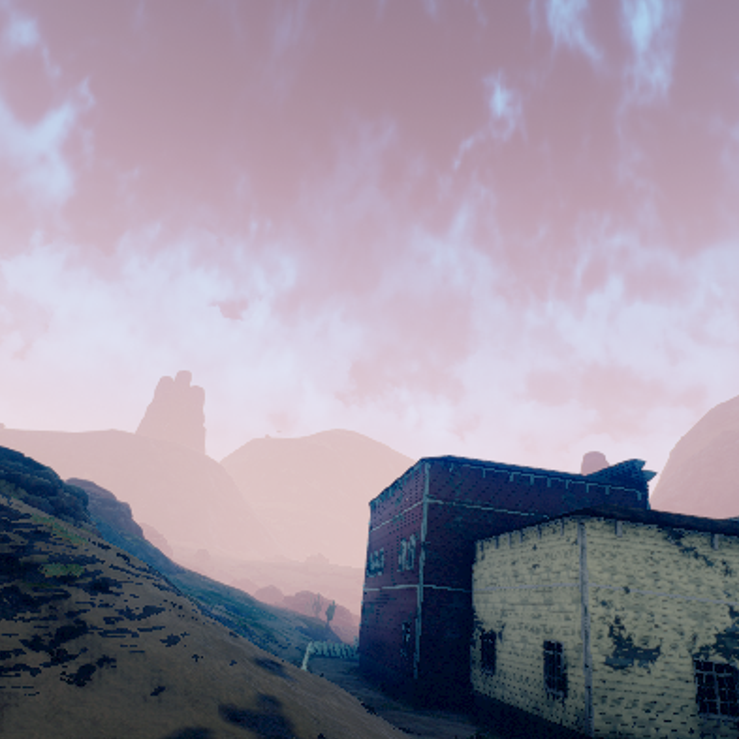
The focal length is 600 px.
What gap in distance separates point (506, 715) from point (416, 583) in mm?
7709

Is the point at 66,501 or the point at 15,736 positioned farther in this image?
the point at 66,501

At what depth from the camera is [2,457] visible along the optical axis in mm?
36121

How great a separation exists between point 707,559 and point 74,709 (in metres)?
18.4

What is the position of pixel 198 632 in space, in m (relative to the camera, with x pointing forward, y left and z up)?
(17.52, 5.02, -7.65)

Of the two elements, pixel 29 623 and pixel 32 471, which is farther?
pixel 32 471

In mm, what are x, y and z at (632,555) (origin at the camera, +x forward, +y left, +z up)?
(19477, -8183, -5823)

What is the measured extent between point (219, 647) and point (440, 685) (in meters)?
14.4

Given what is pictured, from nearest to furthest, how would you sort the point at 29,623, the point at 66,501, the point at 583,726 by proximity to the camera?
the point at 29,623, the point at 583,726, the point at 66,501

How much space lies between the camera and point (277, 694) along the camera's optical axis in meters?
15.2

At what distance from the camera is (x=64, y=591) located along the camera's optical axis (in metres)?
16.8

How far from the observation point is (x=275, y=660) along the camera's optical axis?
18242 mm

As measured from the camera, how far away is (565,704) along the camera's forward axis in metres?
18.9

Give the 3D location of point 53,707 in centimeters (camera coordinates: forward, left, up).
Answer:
(1195, 634, -676)

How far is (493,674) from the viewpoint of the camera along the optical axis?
2442cm

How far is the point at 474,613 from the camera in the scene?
27422mm

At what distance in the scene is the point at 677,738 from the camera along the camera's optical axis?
17.8 m

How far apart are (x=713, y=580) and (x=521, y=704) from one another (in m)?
7.76

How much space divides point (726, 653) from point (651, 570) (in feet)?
9.96

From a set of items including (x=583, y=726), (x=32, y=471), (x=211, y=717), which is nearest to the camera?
(x=211, y=717)

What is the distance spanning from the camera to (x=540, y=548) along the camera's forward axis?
22.0 metres

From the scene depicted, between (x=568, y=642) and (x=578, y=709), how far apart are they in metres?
1.81

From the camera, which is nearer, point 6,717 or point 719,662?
point 6,717
